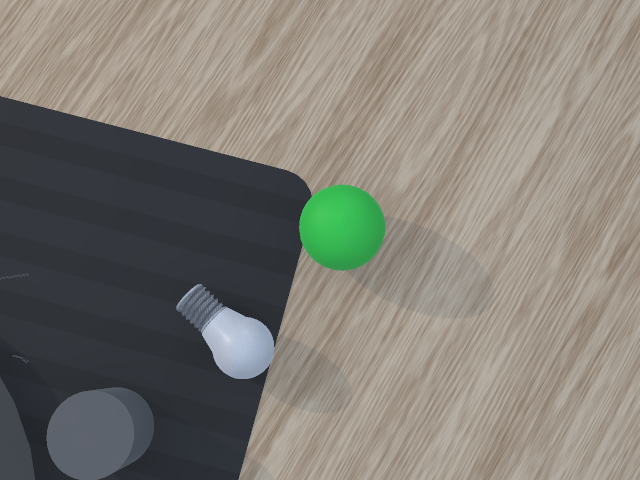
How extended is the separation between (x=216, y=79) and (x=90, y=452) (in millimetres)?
188

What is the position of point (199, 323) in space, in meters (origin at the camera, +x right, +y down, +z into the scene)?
(-0.055, 0.038, 0.328)

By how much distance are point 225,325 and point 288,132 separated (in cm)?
10.4

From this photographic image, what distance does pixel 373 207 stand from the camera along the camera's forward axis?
320 mm

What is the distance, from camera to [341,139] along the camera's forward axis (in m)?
0.36

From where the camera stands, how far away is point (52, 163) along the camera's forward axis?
0.36m

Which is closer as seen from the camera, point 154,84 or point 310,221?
point 310,221

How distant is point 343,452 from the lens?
13.19 inches

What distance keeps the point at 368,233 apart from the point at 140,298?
11.6 centimetres

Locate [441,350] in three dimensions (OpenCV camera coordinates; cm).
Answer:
(5.8, 5.3, 34.3)

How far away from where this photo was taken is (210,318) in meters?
0.32

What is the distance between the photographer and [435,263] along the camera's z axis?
0.35 metres

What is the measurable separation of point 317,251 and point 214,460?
0.359 feet

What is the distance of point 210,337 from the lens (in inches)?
12.67

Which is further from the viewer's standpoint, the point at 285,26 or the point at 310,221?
the point at 285,26

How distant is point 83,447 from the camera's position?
299 mm
